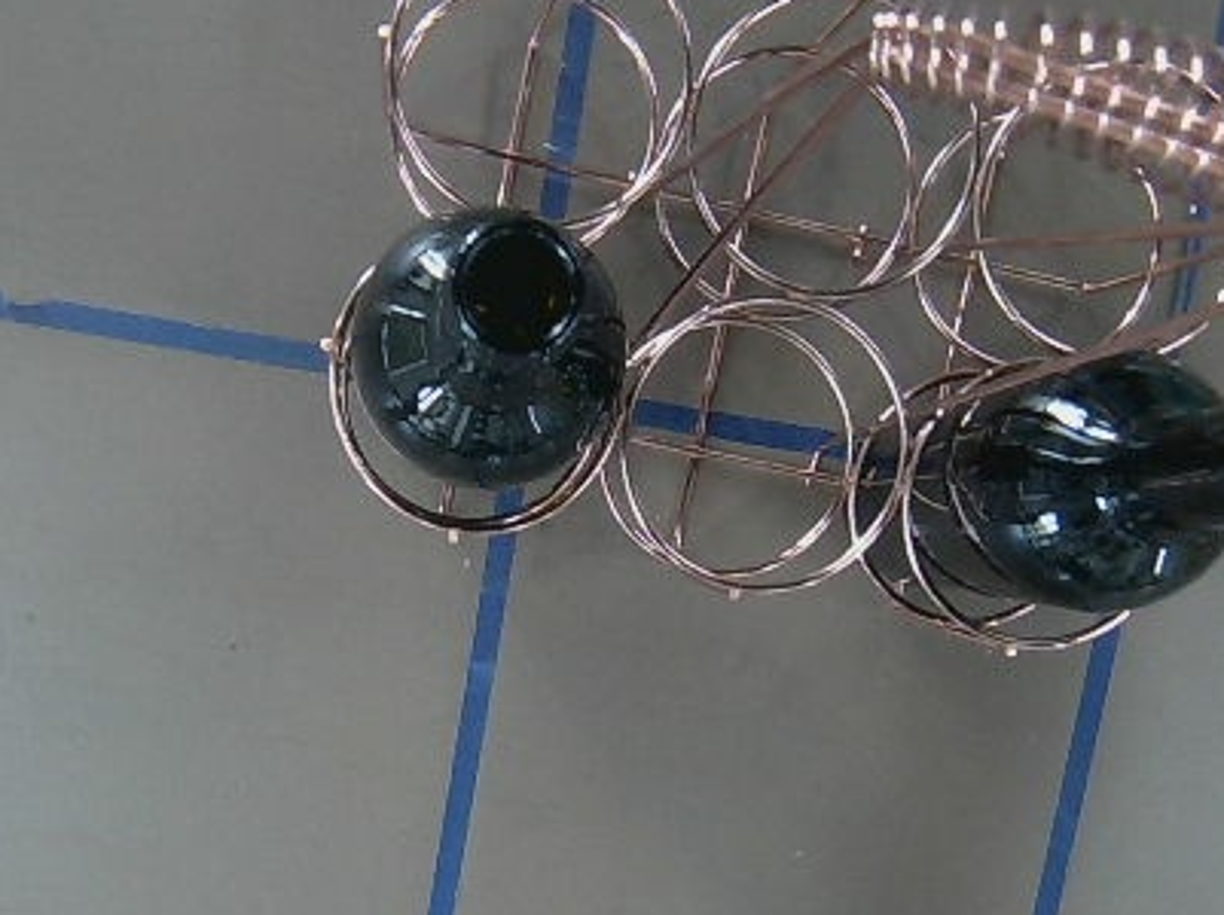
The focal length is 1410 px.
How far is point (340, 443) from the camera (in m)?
0.518
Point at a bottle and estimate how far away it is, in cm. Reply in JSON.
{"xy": [489, 324], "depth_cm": 26.7}
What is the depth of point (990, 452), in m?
0.394
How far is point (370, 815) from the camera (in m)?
0.538
